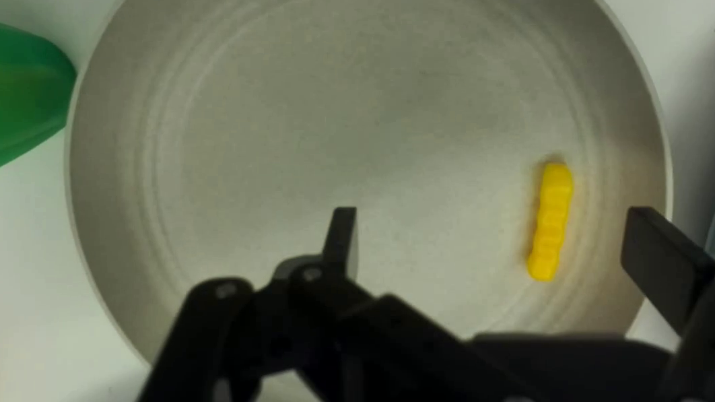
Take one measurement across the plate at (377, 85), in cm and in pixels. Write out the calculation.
Actual size ≈ 24.5 cm
Edge pixels: (69, 147), (656, 110)
Size in pixels = √((656 − 69)² + (147 − 110)²) = 588 px
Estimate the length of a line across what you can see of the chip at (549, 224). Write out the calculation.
Actual size ≈ 5.3 cm
Edge pixels: (540, 280), (561, 163)
Size in pixels = √((561 − 540)² + (280 − 163)²) = 119 px
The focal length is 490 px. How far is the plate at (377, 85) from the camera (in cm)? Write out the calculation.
Distance from the camera = focal length × actual size / size in pixels = 490 × 24.5 / 588 = 20.4 cm
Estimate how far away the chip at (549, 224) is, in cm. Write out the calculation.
Distance from the camera = focal length × actual size / size in pixels = 490 × 5.3 / 119 = 21.8 cm
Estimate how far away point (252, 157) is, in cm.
23.5
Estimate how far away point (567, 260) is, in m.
0.22
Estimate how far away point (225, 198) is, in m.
0.24
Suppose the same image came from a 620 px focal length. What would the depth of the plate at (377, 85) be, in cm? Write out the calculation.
Distance from the camera = focal length × actual size / size in pixels = 620 × 24.5 / 588 = 25.8 cm
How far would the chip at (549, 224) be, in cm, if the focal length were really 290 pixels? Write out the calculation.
Distance from the camera = focal length × actual size / size in pixels = 290 × 5.3 / 119 = 12.9 cm
